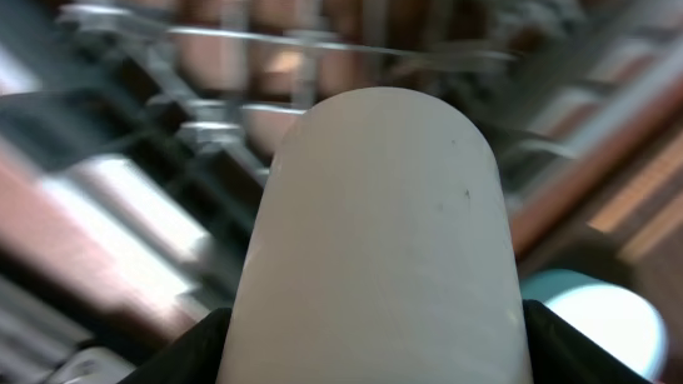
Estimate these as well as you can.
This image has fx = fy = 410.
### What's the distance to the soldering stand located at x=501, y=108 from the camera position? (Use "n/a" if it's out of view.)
n/a

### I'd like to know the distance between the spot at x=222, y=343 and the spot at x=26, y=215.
~23.1 centimeters

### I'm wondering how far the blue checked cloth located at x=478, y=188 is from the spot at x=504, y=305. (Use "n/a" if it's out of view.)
n/a

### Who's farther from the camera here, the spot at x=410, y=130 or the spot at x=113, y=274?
The spot at x=113, y=274

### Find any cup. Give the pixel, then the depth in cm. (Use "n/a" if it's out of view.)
x=382, y=247, 7.3 centimeters

